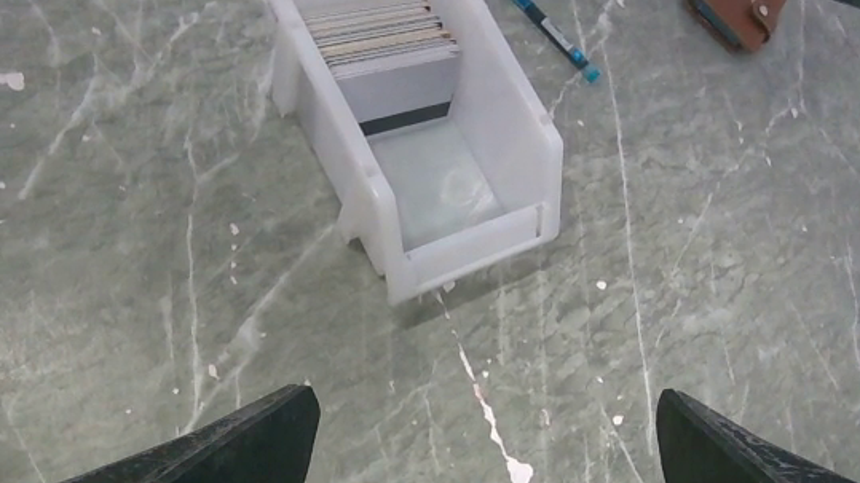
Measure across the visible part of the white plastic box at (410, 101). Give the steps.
Real span: about 13.0 cm
Edge pixels: (315, 150), (511, 51)
Apparent span = sqrt((511 - 315)^2 + (150 - 51)^2) = 220 px
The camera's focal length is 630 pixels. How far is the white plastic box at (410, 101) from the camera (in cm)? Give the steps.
Depth = focal length * real span / apparent span = 630 * 13.0 / 220 = 37.2 cm
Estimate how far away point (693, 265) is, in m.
0.478
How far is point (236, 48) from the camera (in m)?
0.385
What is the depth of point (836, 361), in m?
0.511
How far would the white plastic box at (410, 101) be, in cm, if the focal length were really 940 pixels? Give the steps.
Depth = focal length * real span / apparent span = 940 * 13.0 / 220 = 55.5 cm
